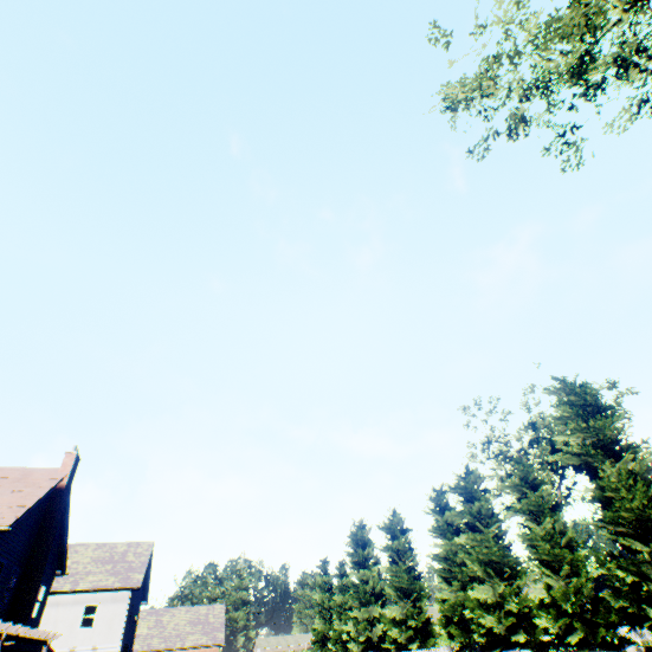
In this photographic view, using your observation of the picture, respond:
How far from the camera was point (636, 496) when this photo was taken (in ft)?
56.5

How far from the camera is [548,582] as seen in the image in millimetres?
20217

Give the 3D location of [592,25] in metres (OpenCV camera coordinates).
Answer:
(6.59, -7.37, 9.74)

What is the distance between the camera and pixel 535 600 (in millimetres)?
19972

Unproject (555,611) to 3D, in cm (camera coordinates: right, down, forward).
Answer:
(1208, 1506, 1908)

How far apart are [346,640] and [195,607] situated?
2051 centimetres

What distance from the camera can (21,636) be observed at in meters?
10.9

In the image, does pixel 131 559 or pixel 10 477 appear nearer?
pixel 10 477

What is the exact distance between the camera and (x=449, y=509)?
102 ft

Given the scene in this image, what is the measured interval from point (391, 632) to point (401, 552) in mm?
6198

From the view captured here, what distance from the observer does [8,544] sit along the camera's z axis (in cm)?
1622

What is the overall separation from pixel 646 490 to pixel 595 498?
2.26 metres

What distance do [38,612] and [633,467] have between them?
32.5 m

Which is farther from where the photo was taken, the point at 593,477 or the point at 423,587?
the point at 423,587

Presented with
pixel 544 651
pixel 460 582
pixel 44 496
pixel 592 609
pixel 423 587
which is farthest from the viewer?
pixel 423 587

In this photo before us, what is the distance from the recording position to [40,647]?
18171 mm

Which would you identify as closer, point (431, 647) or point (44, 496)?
point (44, 496)

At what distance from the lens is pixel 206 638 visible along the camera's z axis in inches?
1706

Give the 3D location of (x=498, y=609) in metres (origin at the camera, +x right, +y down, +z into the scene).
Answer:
(10.95, 18.04, 22.98)

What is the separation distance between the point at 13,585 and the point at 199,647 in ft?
117

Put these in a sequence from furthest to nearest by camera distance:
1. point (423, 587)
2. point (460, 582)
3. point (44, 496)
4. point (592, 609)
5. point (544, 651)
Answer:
point (423, 587)
point (460, 582)
point (544, 651)
point (592, 609)
point (44, 496)

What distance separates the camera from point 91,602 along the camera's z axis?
27.8 metres

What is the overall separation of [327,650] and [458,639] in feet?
98.0
